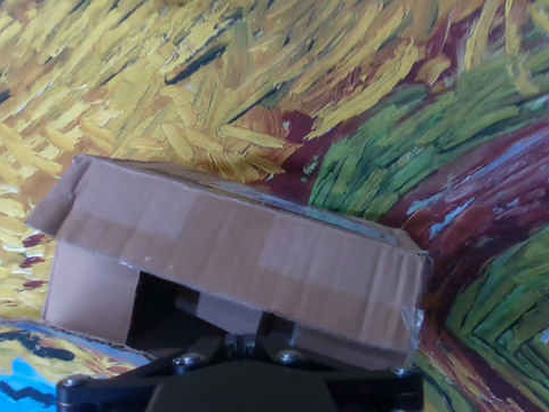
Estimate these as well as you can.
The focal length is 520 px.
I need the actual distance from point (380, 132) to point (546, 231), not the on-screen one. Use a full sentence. Between point (380, 132) and point (546, 231), the distance is 0.140 metres.
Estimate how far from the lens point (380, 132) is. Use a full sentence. Relative to the camera, point (380, 132) sits at a depth of 0.407 metres.
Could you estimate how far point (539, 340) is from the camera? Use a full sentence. Seen from the camera, point (539, 340) lies at a depth of 0.394 metres.
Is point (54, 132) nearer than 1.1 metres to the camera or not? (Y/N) Y
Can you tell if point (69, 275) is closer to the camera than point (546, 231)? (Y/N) Y
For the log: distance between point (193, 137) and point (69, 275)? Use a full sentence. Between point (193, 137) and point (69, 275), the distance is 0.170 metres.
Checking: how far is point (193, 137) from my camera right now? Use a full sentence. The estimated depth of point (193, 137) from the camera is 0.433 metres.
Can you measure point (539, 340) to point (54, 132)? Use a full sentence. distance from point (539, 340) to point (54, 132) is roughly 0.430 metres
